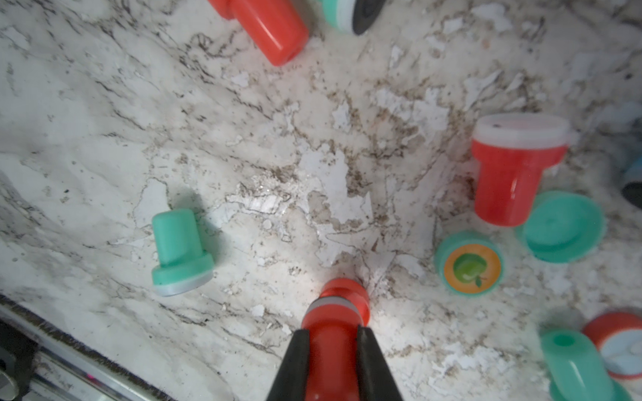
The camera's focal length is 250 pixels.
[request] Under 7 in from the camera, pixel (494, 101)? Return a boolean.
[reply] True
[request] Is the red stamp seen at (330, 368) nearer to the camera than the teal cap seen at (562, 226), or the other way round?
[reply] The red stamp
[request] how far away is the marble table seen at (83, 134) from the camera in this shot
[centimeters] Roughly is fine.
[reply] 13 cm
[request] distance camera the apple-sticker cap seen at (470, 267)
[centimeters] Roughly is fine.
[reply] 10 cm
